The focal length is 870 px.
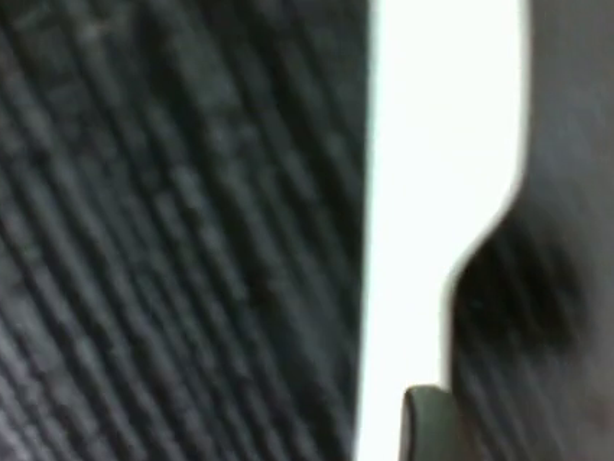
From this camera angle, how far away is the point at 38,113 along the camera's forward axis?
0.404 ft

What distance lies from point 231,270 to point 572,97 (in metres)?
0.06

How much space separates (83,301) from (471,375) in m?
0.07

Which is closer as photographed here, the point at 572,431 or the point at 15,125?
the point at 15,125

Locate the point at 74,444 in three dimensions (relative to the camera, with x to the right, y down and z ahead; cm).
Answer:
(-3.7, 3.4, 13.9)

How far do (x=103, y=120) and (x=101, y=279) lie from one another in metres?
0.02

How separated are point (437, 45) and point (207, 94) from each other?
0.115ft

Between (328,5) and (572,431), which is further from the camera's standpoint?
(572,431)

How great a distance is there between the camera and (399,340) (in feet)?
0.47

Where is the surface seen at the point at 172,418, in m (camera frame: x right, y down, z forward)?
(-0.022, 0.030, 0.141)

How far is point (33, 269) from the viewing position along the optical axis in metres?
0.13

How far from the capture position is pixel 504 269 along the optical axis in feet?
0.47

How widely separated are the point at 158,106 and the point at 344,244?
0.04 m

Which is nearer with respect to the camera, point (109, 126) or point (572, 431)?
point (109, 126)

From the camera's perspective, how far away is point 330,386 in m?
0.14

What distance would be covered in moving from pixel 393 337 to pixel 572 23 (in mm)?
56

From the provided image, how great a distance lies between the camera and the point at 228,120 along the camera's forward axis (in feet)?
0.42

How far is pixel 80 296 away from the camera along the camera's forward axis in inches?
5.20

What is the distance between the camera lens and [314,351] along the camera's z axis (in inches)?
5.59

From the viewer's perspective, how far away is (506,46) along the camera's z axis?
0.439ft

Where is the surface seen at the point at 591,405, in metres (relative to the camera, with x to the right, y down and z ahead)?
(0.048, 0.030, 0.154)
